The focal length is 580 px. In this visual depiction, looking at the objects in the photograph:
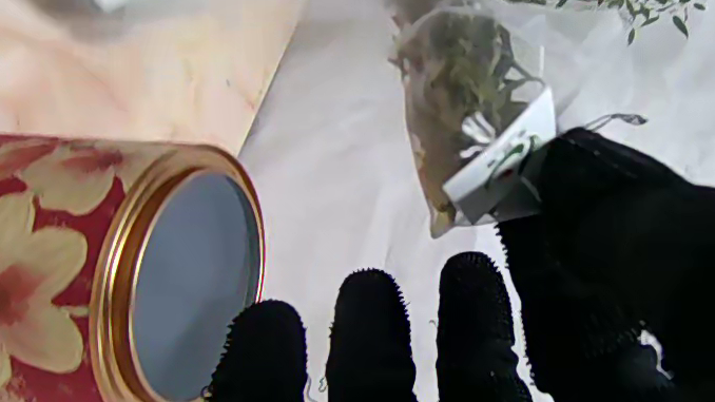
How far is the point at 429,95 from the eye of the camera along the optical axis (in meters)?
0.103

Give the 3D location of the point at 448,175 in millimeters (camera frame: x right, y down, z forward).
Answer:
(16, -5, 101)

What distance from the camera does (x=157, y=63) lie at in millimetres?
517

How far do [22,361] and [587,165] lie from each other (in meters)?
0.169

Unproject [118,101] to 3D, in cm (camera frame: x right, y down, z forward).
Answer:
(-16.9, -7.3, 47.1)

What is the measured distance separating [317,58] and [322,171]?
197 mm

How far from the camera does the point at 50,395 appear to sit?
0.622 feet

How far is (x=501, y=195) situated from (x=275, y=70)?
672mm

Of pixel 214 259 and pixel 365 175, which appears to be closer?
pixel 214 259

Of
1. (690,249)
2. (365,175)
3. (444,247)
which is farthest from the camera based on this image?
(365,175)

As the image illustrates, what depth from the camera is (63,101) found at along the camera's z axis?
418 mm

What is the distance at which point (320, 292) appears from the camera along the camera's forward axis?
502 mm

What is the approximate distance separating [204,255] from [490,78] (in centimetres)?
16.2

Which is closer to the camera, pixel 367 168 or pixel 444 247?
pixel 444 247

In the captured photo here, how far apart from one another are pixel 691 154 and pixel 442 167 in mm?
533

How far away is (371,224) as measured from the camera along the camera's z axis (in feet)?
1.766

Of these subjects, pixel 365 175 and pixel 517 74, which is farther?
pixel 365 175

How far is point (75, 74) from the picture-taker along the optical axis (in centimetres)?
42.8

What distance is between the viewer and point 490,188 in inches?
3.98

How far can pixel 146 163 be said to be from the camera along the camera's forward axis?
206 mm

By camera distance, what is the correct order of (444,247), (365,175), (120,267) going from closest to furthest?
(120,267)
(444,247)
(365,175)

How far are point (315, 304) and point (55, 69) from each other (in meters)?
0.242

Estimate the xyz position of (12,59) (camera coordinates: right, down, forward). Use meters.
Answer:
(-0.191, -0.081, 0.379)
